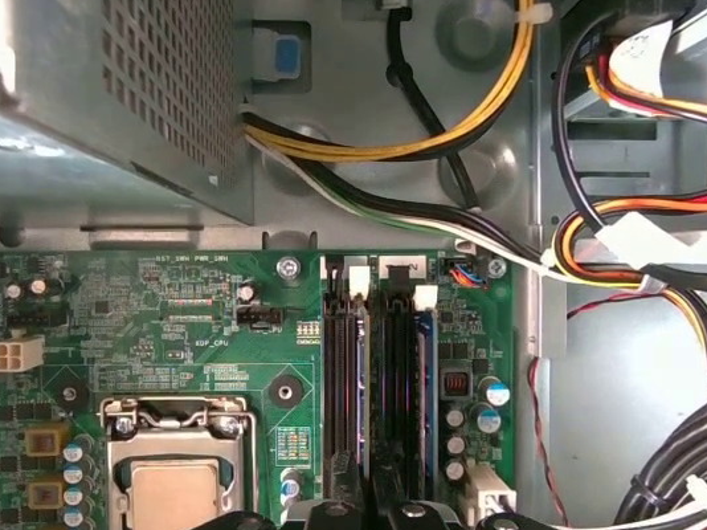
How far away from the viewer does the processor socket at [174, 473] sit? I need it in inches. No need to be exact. 7 inches
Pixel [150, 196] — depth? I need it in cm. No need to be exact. 10 centimetres
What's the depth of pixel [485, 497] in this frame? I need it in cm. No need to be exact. 16 centimetres
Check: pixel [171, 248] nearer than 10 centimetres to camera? no
